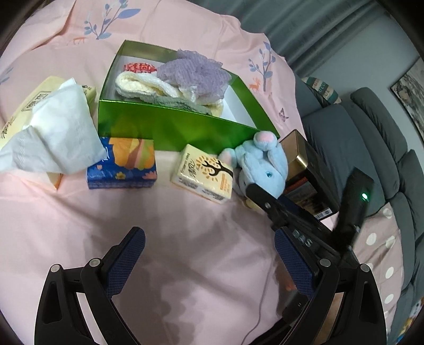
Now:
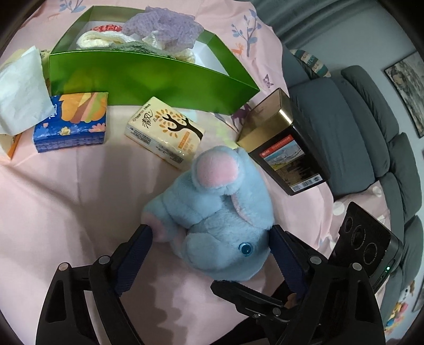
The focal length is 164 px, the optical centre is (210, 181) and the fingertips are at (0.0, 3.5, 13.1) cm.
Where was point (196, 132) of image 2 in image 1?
[228, 171]
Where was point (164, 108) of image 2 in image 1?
[201, 155]
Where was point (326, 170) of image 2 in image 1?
[335, 203]
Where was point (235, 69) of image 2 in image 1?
[256, 111]
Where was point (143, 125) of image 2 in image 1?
[190, 175]
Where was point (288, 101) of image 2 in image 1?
[303, 143]
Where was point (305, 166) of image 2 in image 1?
[317, 202]
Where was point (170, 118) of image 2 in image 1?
[208, 164]
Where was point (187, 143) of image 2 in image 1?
[225, 184]
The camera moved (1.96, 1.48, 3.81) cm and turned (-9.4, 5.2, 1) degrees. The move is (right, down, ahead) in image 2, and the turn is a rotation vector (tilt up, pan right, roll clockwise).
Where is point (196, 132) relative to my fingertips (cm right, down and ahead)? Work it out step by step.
Match in image 1: (228, 171)
Lens distortion: too large to triangulate
Depth by eye ≈ 16.8 cm
Right of the camera ≈ -1.5 cm
Down from the camera ≈ -5.2 cm
From the fingertips = (right, down, depth) − fingertips = (-1.5, -5.2, 16.8) − (0.0, 3.5, 13.1) = (-1.5, -8.7, 3.7) cm
Between the fingers? no
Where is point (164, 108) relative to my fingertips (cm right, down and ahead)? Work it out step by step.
Match in image 1: (201, 155)
Lens distortion: too large to triangulate
Depth by eye ≈ 15.5 cm
Right of the camera ≈ -4.8 cm
Down from the camera ≈ -7.7 cm
From the fingertips = (right, down, depth) − fingertips = (-4.8, -7.7, 15.5) − (0.0, 3.5, 13.1) = (-4.8, -11.2, 2.4) cm
Between the fingers? no
